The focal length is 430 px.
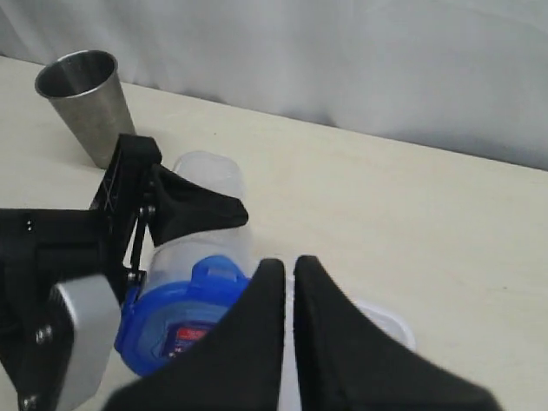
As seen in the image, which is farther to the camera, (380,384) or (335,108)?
(335,108)

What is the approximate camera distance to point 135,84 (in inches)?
27.07

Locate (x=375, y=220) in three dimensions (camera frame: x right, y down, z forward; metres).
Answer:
(0.113, 0.016, 0.478)

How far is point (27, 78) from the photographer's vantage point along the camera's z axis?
0.721 m

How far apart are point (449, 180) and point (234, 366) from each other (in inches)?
19.37

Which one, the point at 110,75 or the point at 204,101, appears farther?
the point at 204,101

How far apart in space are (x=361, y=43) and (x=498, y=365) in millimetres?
350

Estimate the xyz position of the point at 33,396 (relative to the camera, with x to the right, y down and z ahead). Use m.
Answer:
(-0.100, 0.079, 0.182)

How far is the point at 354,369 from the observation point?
0.209 ft

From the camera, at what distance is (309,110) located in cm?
58.9

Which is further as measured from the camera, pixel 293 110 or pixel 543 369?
pixel 293 110

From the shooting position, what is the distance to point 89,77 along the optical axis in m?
0.528

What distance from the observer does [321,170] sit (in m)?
0.534

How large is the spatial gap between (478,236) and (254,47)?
0.346 metres

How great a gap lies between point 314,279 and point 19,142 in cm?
64.1

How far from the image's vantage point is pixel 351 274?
438 millimetres

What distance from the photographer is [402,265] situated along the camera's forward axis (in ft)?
1.441
